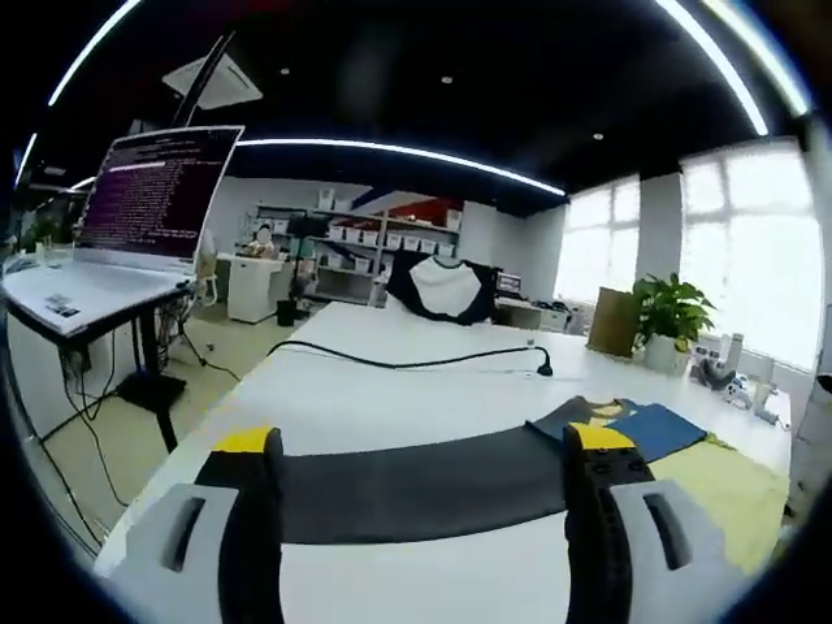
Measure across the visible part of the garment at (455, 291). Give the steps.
True size ≈ 46.4 cm
Endpoints: (388, 279), (493, 298)
Size in pixels = √((493 - 388)² + (298 - 279)²) = 107 px
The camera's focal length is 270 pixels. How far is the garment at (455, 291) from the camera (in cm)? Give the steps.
Depth = focal length · true size / size in pixels = 270 · 46.4 / 107 = 117.1 cm
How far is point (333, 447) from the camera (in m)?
0.218
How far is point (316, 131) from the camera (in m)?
3.056
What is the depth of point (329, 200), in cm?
475.0
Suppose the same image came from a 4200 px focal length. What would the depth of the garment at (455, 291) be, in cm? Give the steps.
Depth = focal length · true size / size in pixels = 4200 · 46.4 / 107 = 1821.3 cm
